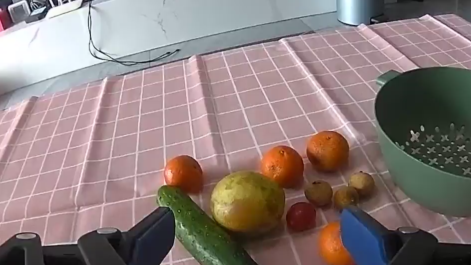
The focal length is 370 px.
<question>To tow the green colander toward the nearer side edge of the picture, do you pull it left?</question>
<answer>no</answer>
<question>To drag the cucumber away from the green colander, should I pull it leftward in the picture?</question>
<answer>yes</answer>
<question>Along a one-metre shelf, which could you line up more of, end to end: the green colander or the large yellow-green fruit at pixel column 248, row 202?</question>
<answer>the large yellow-green fruit</answer>
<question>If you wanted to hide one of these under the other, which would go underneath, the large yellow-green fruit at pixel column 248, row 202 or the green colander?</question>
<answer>the large yellow-green fruit</answer>
